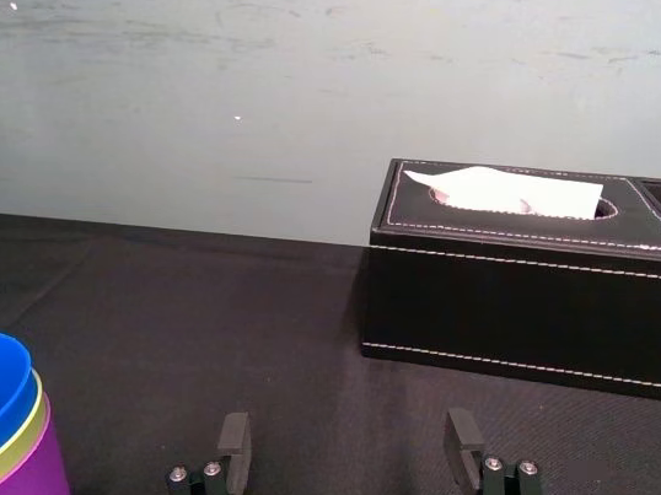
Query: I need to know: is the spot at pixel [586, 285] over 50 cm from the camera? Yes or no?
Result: No.
